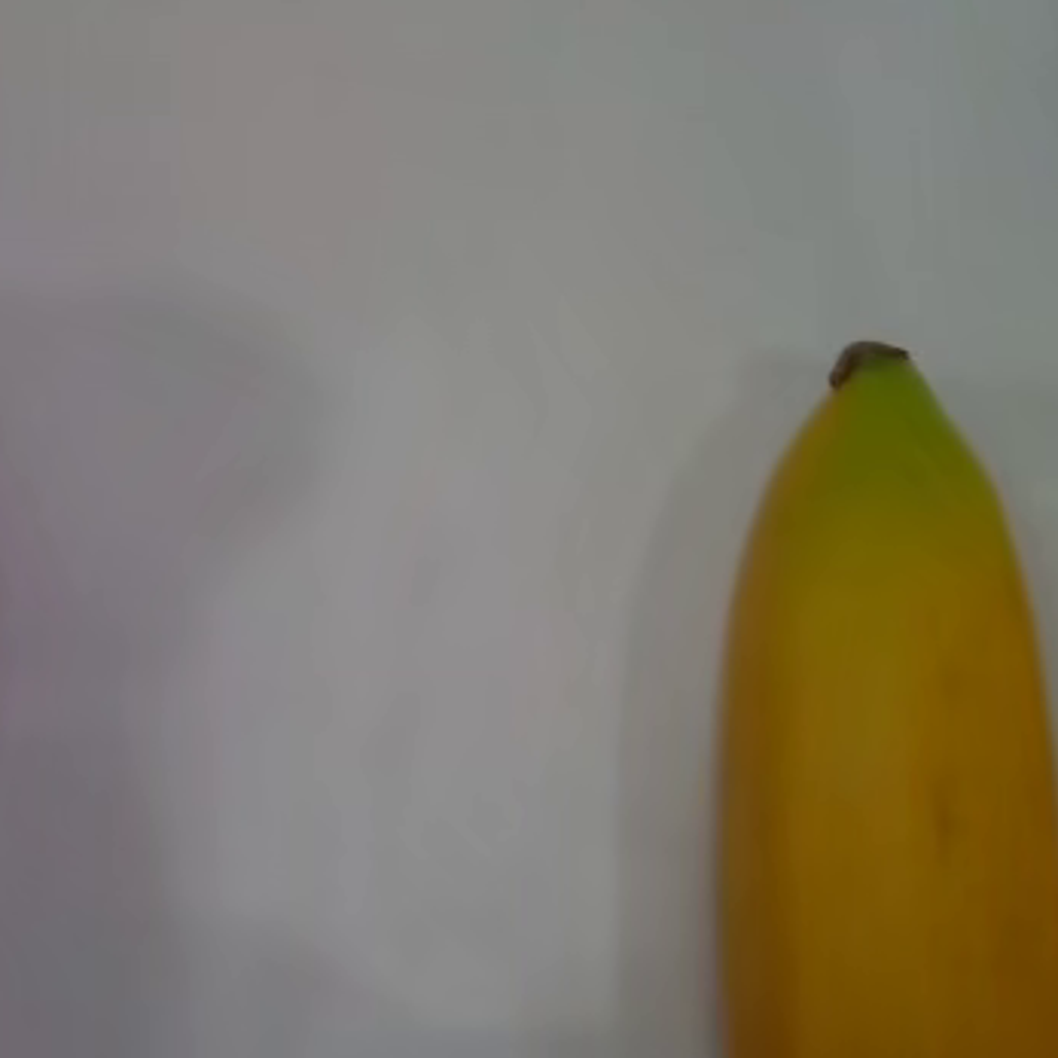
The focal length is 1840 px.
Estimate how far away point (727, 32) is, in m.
0.264
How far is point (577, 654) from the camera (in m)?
0.233
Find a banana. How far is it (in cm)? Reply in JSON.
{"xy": [891, 839], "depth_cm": 18.3}
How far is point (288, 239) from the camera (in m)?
0.253
